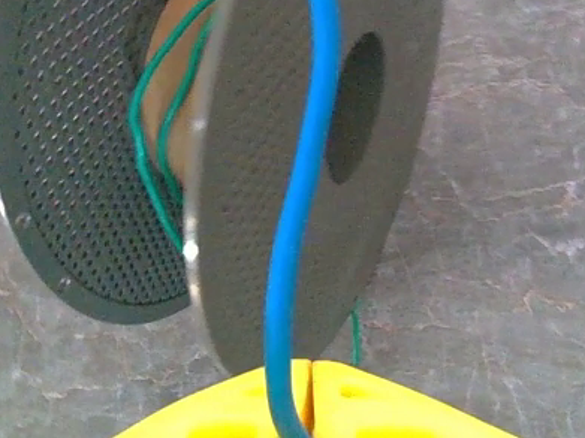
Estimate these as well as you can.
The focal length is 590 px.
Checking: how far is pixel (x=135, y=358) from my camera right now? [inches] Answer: 12 in.
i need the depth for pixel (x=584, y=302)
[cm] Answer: 26 cm.
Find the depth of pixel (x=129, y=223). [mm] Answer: 226 mm.
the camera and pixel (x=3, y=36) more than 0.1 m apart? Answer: Yes.
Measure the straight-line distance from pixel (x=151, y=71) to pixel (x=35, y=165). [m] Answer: 0.05 m.
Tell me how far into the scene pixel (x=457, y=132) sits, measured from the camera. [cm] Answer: 30 cm.
